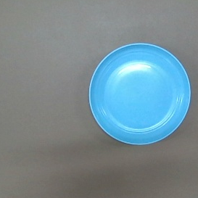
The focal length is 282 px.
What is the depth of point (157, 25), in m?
0.55
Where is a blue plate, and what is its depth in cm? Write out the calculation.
Position in the image: (140, 93)
Edges: (103, 130), (175, 58)
Span in the image = √((175 - 103)² + (130 - 58)²) = 102 px
Real span ≈ 19.8 cm
Depth = focal length × real span / span in the image = 282 × 19.8 / 102 = 54.7 cm
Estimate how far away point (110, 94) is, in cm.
56.5
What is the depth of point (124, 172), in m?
0.60
